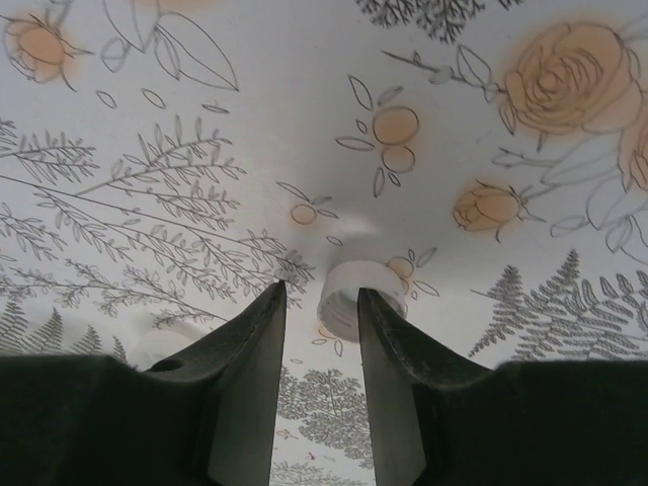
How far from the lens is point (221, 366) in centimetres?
7.3

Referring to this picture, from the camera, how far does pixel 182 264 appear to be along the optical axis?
0.158 metres

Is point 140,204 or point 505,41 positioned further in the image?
point 140,204

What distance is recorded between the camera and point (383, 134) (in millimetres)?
113

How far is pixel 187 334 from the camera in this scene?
18.5 cm

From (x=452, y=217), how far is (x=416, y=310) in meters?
0.044

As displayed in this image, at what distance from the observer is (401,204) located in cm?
12.6

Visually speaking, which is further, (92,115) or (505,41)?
(92,115)

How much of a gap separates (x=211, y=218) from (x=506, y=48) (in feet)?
0.341

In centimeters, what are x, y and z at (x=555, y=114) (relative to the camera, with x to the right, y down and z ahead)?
(6.0, -3.3, 10.3)

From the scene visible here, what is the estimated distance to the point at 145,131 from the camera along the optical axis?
0.125m

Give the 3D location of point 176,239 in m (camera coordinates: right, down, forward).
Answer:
(-0.057, -0.001, 0.151)

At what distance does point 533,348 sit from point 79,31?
0.187 m

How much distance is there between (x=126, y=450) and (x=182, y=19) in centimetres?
10.3

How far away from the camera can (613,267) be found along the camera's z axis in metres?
0.128

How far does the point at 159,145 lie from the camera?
0.127m

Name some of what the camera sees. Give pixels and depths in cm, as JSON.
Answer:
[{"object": "white bottle cap", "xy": [352, 296], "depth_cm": 14.6}]

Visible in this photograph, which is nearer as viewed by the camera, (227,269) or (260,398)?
(260,398)
